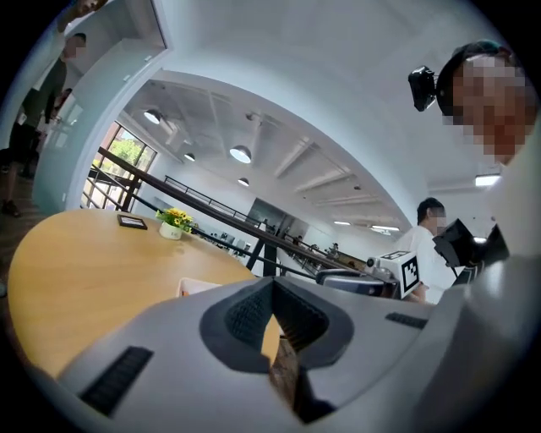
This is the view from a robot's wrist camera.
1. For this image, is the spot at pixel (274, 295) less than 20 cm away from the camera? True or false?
True
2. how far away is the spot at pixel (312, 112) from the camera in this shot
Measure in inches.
About 39.1 in
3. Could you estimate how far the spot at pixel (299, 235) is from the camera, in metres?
About 6.398 m
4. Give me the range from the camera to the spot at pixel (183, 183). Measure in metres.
About 4.860 m
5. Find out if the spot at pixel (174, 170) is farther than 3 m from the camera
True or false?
True
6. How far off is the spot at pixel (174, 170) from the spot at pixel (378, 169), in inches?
About 262.0 in
